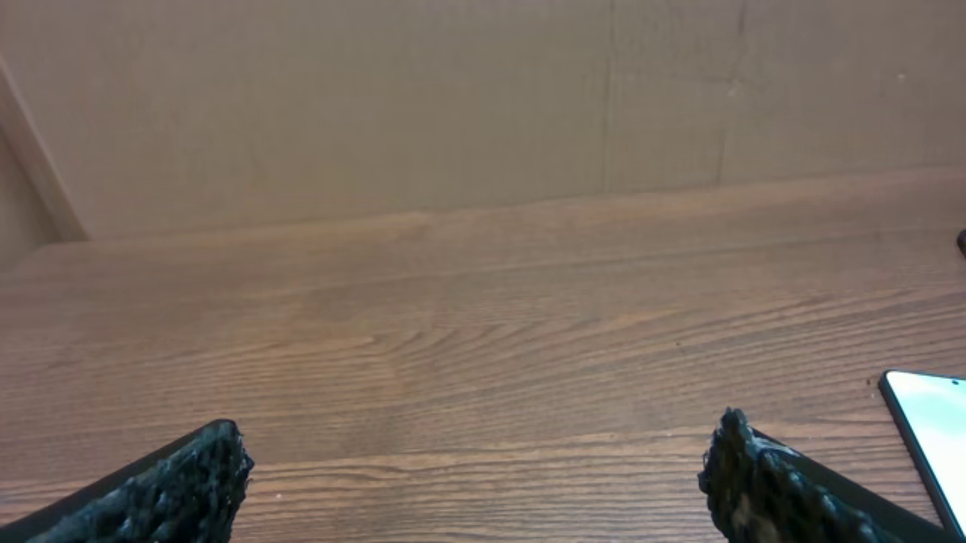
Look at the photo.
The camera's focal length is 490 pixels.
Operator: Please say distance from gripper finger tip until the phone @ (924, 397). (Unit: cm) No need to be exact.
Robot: 33 centimetres
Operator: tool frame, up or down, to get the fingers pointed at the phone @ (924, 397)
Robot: down
